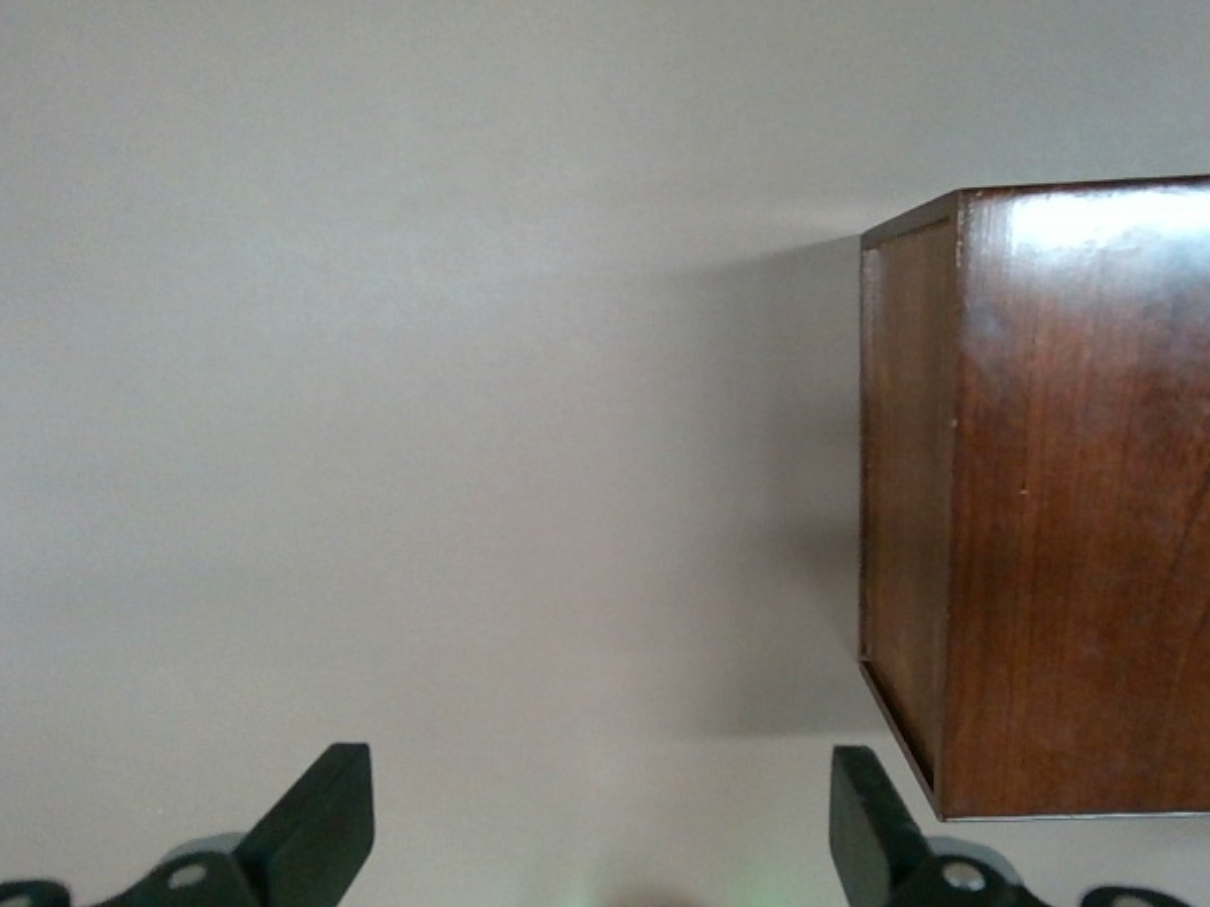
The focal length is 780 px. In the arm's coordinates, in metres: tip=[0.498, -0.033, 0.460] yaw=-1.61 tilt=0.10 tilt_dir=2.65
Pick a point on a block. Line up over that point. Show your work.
Block: pixel (1075, 502)
Going straight down, the gripper lands at: (662, 466)
Offset right in the picture ≈ 0.222 m
Offset up in the picture ≈ 0.009 m (measured in the arm's xy plane; from this camera angle, the point appears below the landing spot)
Picture right, in the arm's axes = (cos(yaw), sin(yaw)) = (cos(-1.61), sin(-1.61)) = (-0.039, -0.999)
Picture up, in the arm's axes = (-sin(yaw), cos(yaw)) = (0.999, -0.039)
Move = offset right × picture right + offset up × picture up = 0.222 × (-0.039, -0.999) + 0.009 × (0.999, -0.039) = (0.000, -0.222) m
New position = tip + move = (0.498, -0.033) + (0.000, -0.222) = (0.498, -0.255) m
Distance to move = √(0.000² + (-0.222)²) = 0.222 m
Lined up before the move (within 0.02 m)? 0.222 ≥ 0.02, so no
